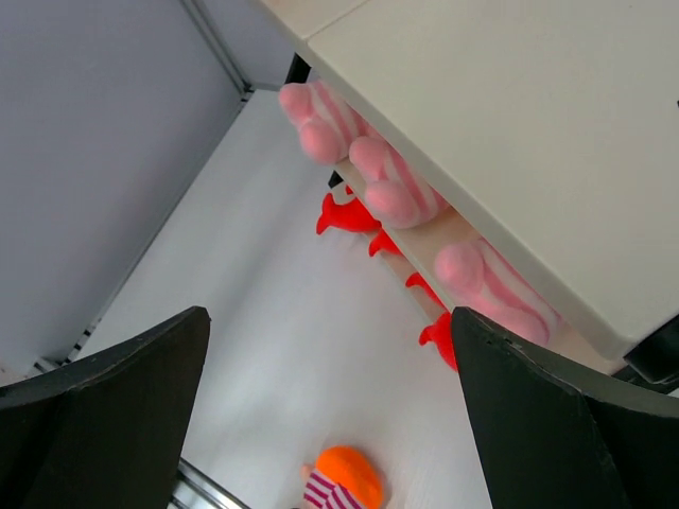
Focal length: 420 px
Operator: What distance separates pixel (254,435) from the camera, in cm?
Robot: 59.2
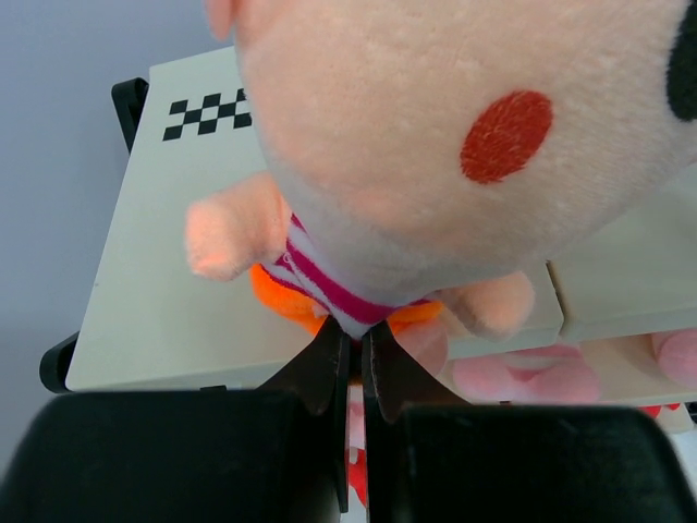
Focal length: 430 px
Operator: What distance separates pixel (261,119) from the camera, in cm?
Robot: 7.1
